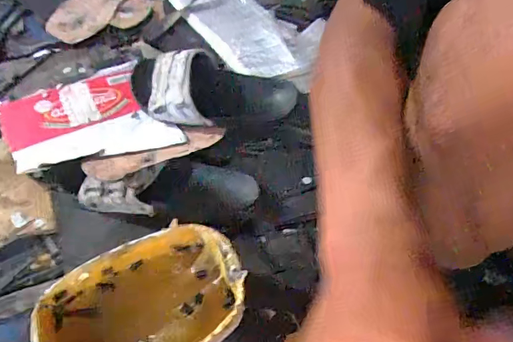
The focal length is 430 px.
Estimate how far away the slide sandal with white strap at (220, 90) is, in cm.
64.0
